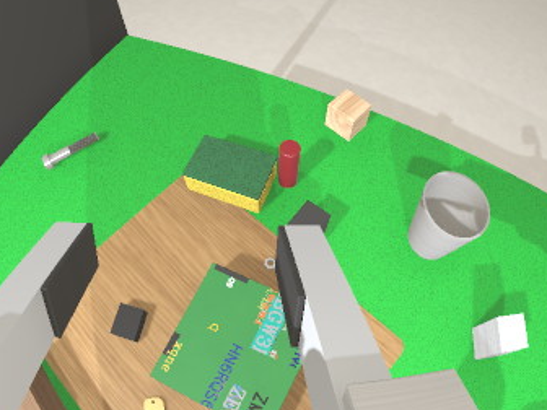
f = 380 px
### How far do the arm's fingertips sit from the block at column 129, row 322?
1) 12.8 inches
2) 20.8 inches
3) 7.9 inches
1

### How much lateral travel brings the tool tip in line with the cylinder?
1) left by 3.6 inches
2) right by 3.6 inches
2

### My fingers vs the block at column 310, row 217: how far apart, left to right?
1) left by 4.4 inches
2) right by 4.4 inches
2

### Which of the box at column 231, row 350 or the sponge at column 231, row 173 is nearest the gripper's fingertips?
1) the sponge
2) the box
2

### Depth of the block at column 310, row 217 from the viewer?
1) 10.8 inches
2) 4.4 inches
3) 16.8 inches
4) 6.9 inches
3

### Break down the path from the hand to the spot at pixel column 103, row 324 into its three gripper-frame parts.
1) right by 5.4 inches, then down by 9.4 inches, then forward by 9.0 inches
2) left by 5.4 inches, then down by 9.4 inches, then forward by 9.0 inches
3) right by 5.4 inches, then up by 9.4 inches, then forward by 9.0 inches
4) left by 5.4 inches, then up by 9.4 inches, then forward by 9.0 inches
2

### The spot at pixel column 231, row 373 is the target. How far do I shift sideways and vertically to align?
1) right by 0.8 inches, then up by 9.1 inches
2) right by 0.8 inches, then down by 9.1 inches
2

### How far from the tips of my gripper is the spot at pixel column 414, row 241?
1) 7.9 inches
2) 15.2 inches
2

